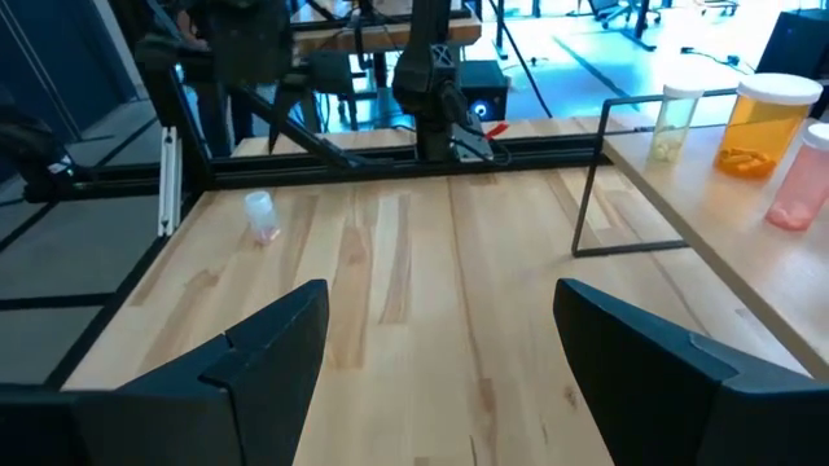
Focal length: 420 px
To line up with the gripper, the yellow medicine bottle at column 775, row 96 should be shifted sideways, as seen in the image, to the left.
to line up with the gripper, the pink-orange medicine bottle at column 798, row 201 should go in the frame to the left.
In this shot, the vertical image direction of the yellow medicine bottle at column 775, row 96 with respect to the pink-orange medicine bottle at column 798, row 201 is up.
